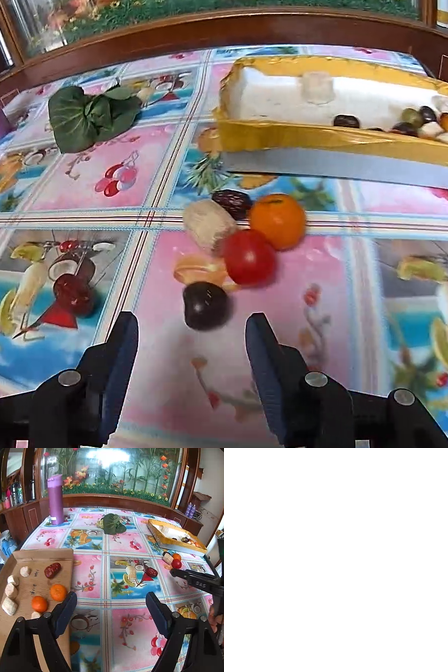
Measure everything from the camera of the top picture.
Weighing the tablecloth @ x=105, y=175 against the dark date @ x=232, y=203 for camera distance, the nearer is the dark date.
Measured from the camera, the closer of the yellow box @ x=369, y=145 and the dark plum @ x=206, y=305 is the dark plum.
